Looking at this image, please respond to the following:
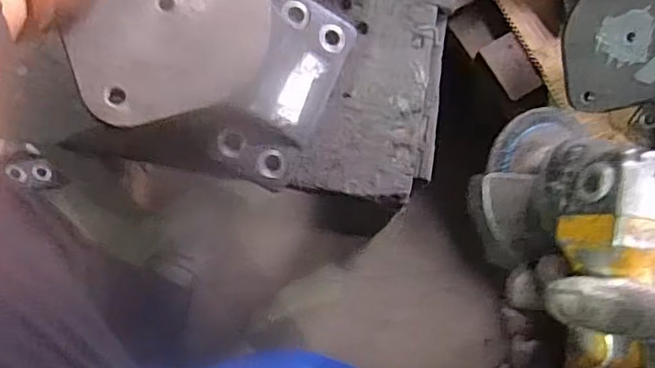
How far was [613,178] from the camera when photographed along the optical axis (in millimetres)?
295

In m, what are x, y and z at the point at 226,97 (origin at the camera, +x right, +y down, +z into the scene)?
(-0.069, -0.058, 0.429)

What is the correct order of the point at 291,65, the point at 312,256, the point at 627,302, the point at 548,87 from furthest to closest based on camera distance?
the point at 312,256
the point at 548,87
the point at 291,65
the point at 627,302

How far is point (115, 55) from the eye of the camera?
399mm

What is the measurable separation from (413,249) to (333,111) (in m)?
0.347

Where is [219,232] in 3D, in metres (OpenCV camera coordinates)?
(-0.130, 0.063, 0.726)

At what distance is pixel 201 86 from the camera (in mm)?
422

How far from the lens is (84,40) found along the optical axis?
1.278 feet

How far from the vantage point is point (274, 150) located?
45.0 cm

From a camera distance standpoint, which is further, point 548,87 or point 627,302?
point 548,87

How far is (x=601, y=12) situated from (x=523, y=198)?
0.402 meters

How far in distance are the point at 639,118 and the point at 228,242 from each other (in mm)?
512

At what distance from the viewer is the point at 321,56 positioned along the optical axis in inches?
18.14

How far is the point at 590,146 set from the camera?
0.325 meters

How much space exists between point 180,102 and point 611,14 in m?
0.481

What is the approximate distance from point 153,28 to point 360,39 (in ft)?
0.557

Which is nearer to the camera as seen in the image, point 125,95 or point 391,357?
point 125,95

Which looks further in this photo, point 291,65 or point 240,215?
point 240,215

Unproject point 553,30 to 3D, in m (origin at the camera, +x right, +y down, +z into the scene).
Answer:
(0.274, -0.181, 0.717)

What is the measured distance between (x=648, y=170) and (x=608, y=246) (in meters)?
0.044

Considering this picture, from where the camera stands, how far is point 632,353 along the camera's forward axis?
288 millimetres

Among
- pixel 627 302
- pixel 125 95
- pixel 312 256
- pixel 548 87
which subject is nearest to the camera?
pixel 627 302

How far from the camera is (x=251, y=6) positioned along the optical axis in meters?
0.432
